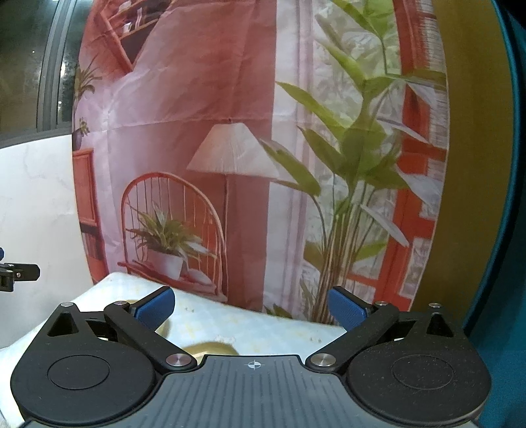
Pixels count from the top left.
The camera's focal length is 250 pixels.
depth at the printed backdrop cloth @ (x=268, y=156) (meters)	0.533
